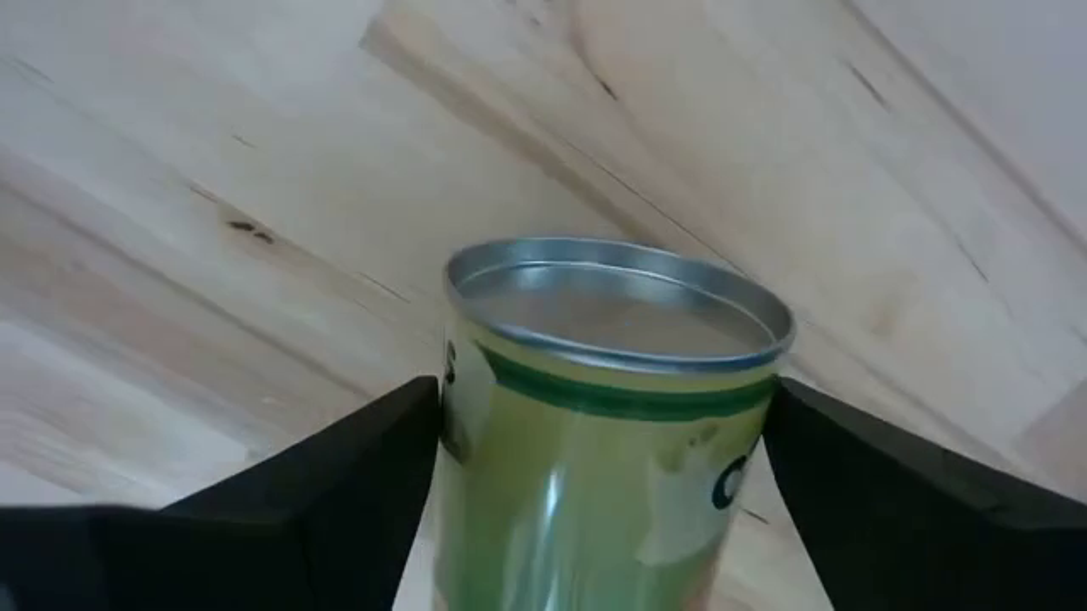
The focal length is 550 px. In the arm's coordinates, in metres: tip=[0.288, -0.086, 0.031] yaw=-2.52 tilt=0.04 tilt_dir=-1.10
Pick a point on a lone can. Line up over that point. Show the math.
Lone can: pixel (605, 423)
Going straight down, the gripper lands at: (604, 401)
Gap right in the picture ~ -0.003 m
Gap up in the picture ~ 0.011 m, after correcting for the viewing angle (in raw pixels, the point is below the landing spot)
Picture right, in the arm's axes = (cos(yaw), sin(yaw)) = (cos(-2.52), sin(-2.52)) = (-0.813, -0.582)
Picture up, in the arm's axes = (-sin(yaw), cos(yaw)) = (0.582, -0.813)
Move = gap right * picture right + gap up * picture up = -0.003 * (-0.813, -0.582) + 0.011 * (0.582, -0.813) = (0.009, -0.007) m
New position = tip + move = (0.288, -0.086) + (0.009, -0.007) = (0.297, -0.093) m
Length of the move = sqrt(0.009**2 + (-0.007)**2) = 0.011 m
Lined up already (within 0.02 m)? 0.011 < 0.02, so yes
